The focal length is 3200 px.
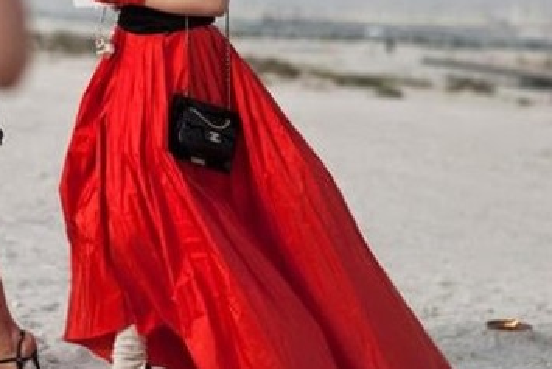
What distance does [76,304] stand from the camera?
8.45 metres

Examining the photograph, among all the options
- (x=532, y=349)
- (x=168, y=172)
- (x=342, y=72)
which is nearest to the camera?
(x=168, y=172)

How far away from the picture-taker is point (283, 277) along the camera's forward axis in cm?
836

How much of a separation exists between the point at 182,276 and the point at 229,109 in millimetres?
538

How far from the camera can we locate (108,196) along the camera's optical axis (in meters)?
8.32

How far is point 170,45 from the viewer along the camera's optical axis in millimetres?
8429

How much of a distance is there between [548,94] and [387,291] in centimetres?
6300

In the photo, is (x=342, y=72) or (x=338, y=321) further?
(x=342, y=72)

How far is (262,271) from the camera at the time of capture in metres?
8.17

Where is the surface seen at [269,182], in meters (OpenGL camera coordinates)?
(-0.02, 0.00, -8.39)

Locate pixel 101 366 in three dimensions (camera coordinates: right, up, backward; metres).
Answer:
(-0.58, -0.61, -10.68)

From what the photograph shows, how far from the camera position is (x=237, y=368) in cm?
810

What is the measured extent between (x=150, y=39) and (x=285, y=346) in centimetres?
95

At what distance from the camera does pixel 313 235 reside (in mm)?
8373

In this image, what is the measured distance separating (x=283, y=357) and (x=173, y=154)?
24.1 inches

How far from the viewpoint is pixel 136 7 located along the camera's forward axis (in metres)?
8.47

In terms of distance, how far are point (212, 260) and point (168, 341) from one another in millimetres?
786

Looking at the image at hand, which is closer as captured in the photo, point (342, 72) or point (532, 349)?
point (532, 349)

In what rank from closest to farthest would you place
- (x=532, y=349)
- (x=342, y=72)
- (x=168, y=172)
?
(x=168, y=172) < (x=532, y=349) < (x=342, y=72)

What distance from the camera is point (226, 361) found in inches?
319

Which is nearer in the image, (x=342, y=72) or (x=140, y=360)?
(x=140, y=360)

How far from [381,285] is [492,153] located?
79.3ft

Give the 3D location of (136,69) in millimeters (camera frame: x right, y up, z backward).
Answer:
(-368, 303, -8424)
